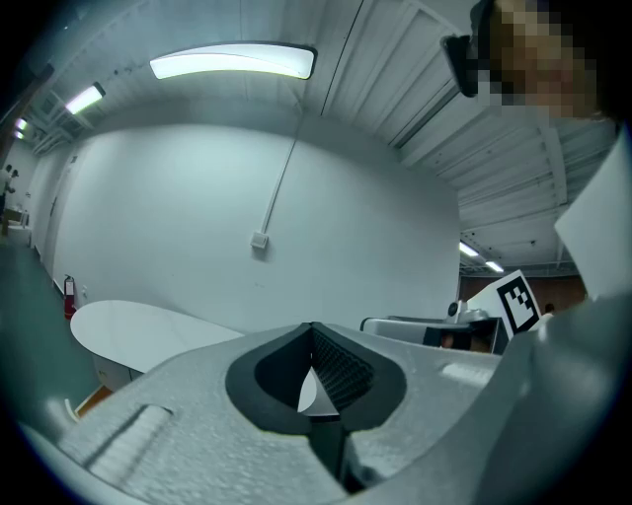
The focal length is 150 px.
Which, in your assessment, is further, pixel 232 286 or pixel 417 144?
pixel 417 144

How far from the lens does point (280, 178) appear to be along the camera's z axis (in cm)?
97.2

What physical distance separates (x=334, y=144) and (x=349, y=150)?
0.136 meters

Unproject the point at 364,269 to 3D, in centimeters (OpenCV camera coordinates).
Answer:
(35.6, 13.8, 103.0)

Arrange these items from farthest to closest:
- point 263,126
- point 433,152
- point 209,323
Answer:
point 433,152
point 263,126
point 209,323

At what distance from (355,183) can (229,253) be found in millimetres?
1032

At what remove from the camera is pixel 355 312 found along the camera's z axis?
98.5 cm

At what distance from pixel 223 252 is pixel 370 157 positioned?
140.0 centimetres

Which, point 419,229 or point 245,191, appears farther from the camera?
point 419,229

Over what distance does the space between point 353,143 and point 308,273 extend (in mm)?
1181

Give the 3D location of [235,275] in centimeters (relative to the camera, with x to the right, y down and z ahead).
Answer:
(-49.3, 15.6, 85.4)

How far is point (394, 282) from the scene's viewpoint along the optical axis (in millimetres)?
1074

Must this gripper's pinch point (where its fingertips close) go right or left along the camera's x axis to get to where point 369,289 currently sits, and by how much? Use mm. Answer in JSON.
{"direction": "right", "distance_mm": 388}

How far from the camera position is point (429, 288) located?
3.784 feet

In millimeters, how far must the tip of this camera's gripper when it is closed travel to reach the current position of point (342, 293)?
918

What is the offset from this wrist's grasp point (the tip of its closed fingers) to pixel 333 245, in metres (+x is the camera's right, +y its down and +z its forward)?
(0.115, -0.090, 0.889)

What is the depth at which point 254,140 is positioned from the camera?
96.0 cm

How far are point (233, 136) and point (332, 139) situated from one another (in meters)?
0.814

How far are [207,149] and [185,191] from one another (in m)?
0.385

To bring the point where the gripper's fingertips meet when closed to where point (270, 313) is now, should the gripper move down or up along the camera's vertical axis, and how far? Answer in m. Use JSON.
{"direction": "down", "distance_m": 0.340}

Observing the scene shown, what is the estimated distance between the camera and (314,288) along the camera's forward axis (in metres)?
0.945

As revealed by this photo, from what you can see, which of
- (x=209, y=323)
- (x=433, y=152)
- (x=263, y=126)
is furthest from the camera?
(x=433, y=152)

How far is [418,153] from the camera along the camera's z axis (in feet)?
3.417

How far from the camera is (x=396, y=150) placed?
1.248 meters

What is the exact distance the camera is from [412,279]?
43.93 inches

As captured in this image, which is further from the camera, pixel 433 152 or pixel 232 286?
pixel 433 152

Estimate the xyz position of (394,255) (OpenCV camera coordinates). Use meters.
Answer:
(0.628, 0.043, 1.096)
